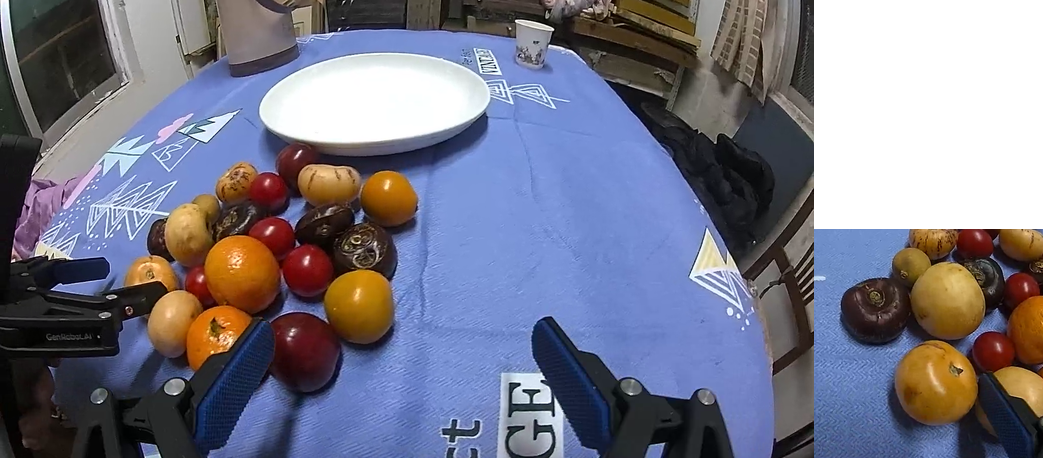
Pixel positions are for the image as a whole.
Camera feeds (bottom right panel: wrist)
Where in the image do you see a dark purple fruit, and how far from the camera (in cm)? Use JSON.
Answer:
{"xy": [875, 310], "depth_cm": 12.8}

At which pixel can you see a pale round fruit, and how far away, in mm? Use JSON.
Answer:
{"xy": [947, 301], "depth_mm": 119}

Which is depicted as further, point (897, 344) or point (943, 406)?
point (897, 344)

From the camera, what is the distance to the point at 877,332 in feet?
0.421

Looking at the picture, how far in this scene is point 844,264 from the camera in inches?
6.22

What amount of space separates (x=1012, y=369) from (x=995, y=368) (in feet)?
0.042

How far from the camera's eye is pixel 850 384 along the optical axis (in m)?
0.128

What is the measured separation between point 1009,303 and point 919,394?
0.332ft

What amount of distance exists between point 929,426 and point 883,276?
0.110 m

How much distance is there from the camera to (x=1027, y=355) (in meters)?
0.137

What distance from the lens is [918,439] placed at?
0.125m

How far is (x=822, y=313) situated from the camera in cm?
13.9

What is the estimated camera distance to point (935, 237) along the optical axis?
15.4cm

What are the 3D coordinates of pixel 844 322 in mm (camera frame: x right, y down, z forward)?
(-54, -13, 141)

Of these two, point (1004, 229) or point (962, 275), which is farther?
point (1004, 229)

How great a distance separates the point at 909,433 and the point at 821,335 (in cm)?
8.1

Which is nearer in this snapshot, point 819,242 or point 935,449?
point 935,449

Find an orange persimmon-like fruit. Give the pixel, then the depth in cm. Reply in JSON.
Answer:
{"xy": [935, 383], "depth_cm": 10.6}

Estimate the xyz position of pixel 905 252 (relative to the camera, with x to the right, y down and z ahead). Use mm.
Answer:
(-15, -62, 147)

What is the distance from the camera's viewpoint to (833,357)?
13.1 centimetres
